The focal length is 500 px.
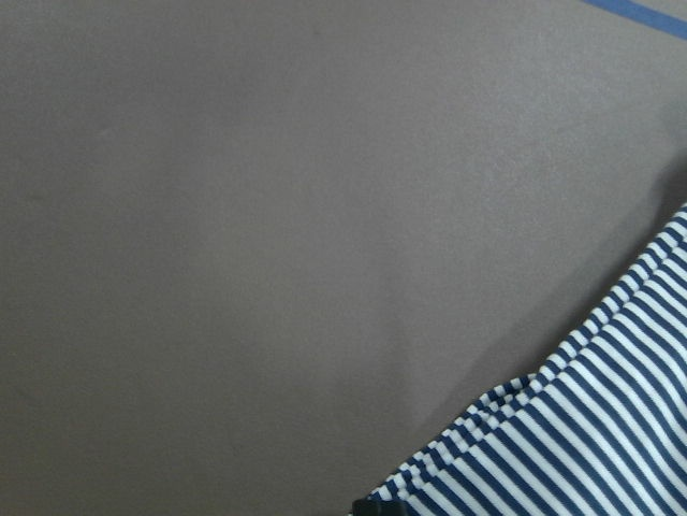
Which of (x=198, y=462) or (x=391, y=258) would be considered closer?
(x=198, y=462)

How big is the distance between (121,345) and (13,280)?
4.3 cm

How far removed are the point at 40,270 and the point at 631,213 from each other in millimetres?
225

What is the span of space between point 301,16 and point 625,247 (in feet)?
0.531

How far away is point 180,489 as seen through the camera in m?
0.161

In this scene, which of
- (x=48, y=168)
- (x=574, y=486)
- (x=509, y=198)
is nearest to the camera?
(x=574, y=486)

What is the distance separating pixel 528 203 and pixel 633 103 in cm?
7.2

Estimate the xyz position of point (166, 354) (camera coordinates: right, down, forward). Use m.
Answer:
(-0.060, 0.032, 0.169)

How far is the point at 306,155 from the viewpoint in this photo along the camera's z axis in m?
0.192

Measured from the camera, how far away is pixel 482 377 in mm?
181

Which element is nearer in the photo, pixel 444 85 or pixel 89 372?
pixel 89 372

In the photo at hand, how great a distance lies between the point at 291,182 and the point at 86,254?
3.00 inches

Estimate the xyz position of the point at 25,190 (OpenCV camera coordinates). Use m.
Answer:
(-0.112, -0.025, 0.175)

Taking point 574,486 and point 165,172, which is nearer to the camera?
point 574,486

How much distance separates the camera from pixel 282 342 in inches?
6.89

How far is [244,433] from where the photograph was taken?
0.547 ft

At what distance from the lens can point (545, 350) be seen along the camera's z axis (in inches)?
7.35

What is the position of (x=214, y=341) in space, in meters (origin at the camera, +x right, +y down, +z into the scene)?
(-0.045, 0.028, 0.172)

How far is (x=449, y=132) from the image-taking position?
202 millimetres

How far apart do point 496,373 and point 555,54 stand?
0.461 ft

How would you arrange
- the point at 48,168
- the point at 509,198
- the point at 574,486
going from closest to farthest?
the point at 574,486 < the point at 48,168 < the point at 509,198

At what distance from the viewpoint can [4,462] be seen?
15.5 cm

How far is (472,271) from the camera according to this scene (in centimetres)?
19.0
